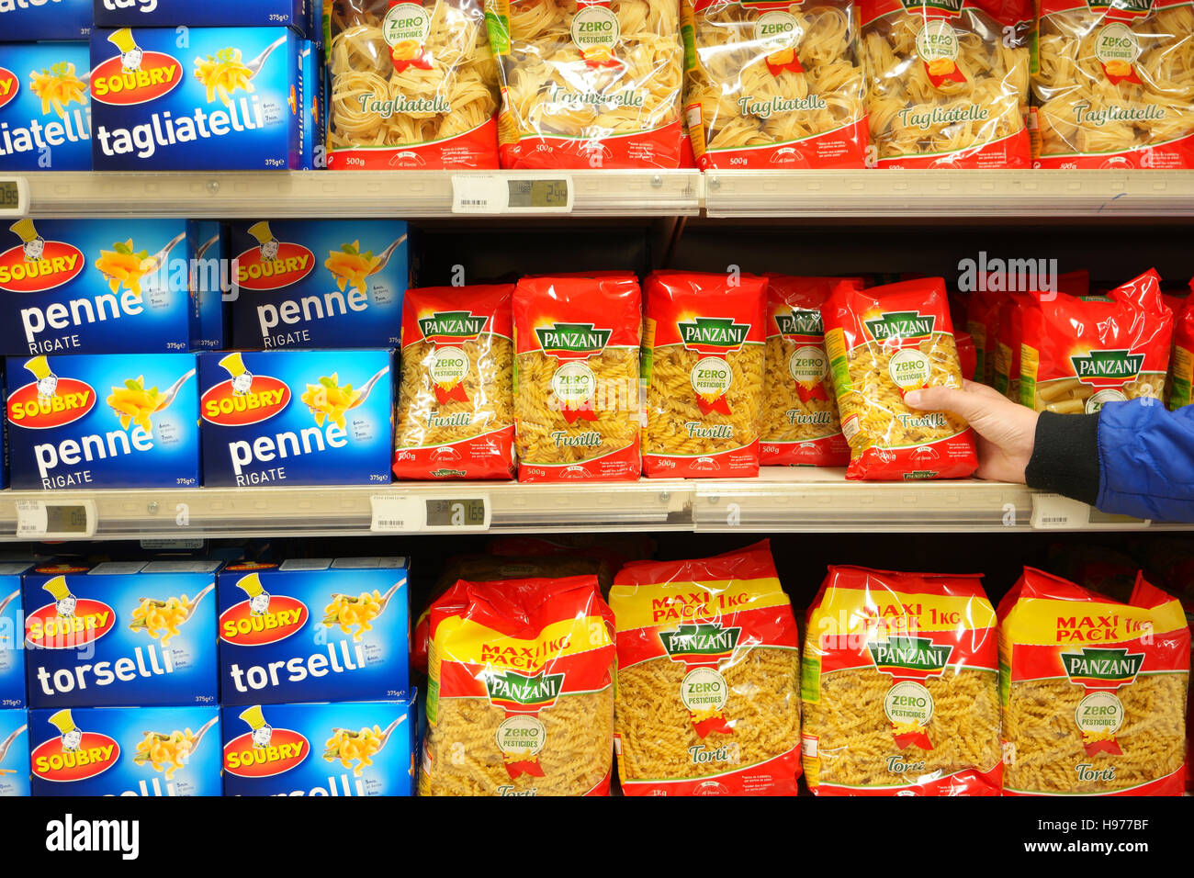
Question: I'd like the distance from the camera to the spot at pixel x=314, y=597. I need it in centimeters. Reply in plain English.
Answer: The distance from the camera to the spot at pixel x=314, y=597 is 101.5 centimeters.

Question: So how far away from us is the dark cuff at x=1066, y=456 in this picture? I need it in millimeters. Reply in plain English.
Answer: The depth of the dark cuff at x=1066, y=456 is 954 millimeters.

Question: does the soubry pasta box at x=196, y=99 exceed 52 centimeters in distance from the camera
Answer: Yes.

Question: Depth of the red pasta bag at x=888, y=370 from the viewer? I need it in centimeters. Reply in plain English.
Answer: From the lens, the red pasta bag at x=888, y=370 is about 102.5 centimeters away.

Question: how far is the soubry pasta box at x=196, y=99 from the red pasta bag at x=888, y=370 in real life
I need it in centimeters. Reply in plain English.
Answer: Straight-line distance, the red pasta bag at x=888, y=370 to the soubry pasta box at x=196, y=99: 73.2 centimeters.

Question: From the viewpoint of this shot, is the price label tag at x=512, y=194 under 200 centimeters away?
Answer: Yes.

